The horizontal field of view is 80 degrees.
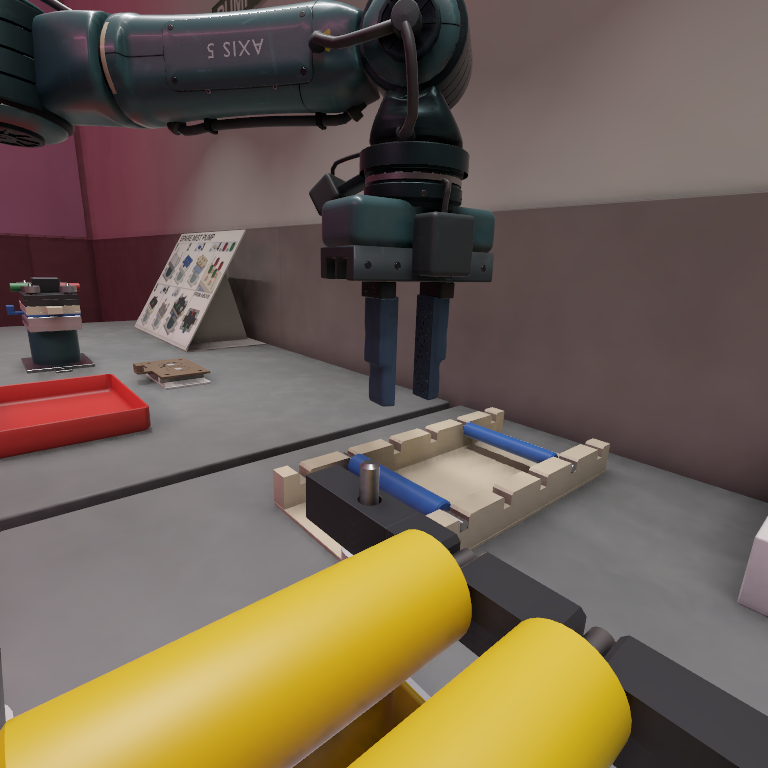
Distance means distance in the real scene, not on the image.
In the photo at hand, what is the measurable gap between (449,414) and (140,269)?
68.97 inches

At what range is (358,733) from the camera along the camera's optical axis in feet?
0.519

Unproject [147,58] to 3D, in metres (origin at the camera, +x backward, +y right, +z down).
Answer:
(-0.290, -0.152, -0.209)

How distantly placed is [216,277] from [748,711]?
3.527 ft

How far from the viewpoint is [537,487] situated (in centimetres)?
37.8

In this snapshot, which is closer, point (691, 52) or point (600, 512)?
point (600, 512)

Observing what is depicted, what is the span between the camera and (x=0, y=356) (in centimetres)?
88.9

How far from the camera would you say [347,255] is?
0.864ft

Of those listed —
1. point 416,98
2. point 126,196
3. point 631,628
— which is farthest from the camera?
point 126,196

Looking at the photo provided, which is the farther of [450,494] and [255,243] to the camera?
[255,243]

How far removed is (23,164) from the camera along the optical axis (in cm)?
227.9

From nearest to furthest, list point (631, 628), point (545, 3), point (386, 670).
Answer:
1. point (386, 670)
2. point (631, 628)
3. point (545, 3)

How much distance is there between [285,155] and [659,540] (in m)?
0.959

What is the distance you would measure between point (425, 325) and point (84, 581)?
279 mm

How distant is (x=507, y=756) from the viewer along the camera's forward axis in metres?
0.082

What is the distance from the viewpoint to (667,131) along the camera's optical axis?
0.447m

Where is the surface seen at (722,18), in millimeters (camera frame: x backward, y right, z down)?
(-404, 302, -326)

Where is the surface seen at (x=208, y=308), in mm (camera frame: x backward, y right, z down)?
(-1079, -419, -180)

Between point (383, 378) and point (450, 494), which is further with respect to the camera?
point (450, 494)

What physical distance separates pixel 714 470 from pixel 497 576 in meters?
0.429

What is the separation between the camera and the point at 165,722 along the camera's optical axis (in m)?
0.085

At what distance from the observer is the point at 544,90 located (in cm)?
53.1

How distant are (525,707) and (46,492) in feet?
1.452
